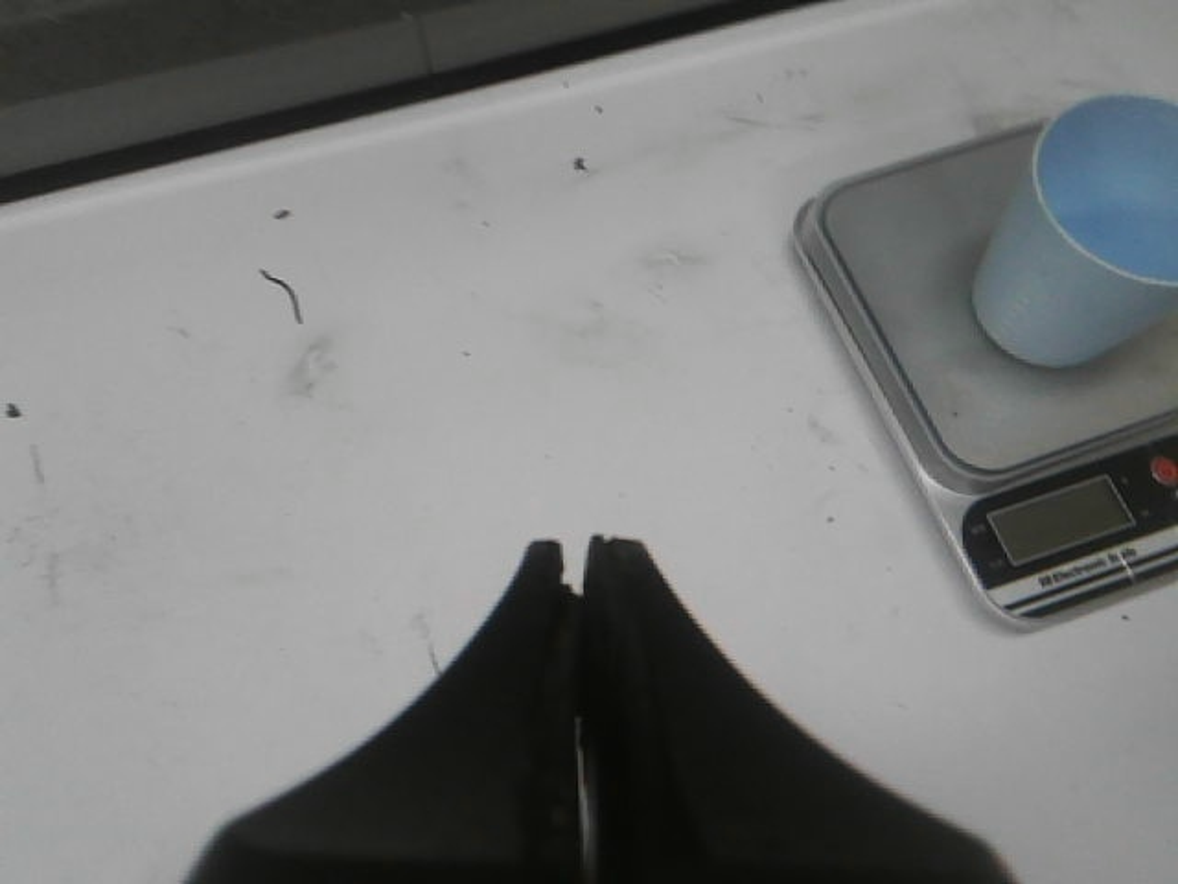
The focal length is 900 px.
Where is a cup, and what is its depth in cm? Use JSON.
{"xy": [1077, 275], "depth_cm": 29.5}
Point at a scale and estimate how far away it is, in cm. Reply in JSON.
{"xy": [1044, 468], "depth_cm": 35.8}
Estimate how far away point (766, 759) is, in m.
0.069
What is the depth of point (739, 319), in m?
0.416
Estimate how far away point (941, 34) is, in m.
0.485
